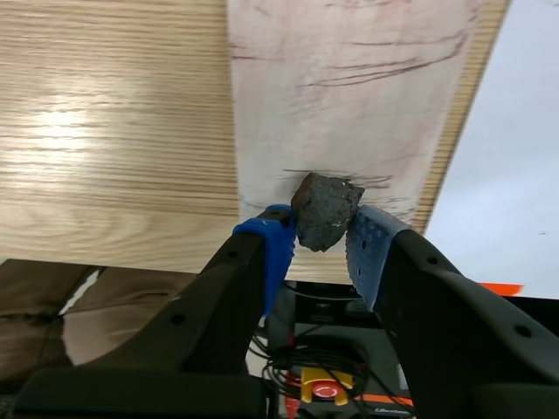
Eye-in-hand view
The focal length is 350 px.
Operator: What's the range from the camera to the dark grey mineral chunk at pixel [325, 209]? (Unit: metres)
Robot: 0.128
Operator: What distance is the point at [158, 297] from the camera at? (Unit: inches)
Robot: 22.0
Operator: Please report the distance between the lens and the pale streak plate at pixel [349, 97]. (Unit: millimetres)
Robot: 95
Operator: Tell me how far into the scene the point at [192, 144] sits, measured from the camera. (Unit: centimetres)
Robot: 12.0
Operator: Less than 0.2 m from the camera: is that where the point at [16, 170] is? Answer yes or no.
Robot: yes
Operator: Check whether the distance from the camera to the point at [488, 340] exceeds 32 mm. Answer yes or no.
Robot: yes
